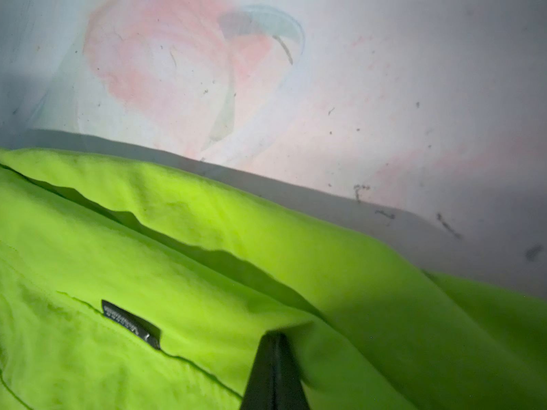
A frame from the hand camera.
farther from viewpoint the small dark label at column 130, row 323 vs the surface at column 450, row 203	the small dark label at column 130, row 323
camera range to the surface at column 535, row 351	2.7 inches
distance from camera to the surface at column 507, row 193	2.9 inches
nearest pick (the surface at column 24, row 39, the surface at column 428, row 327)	the surface at column 428, row 327
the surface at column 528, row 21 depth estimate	3.1 inches
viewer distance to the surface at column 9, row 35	9.3 inches
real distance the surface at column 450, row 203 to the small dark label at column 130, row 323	6.1 inches
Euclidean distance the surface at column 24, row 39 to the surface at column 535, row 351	15.7 inches
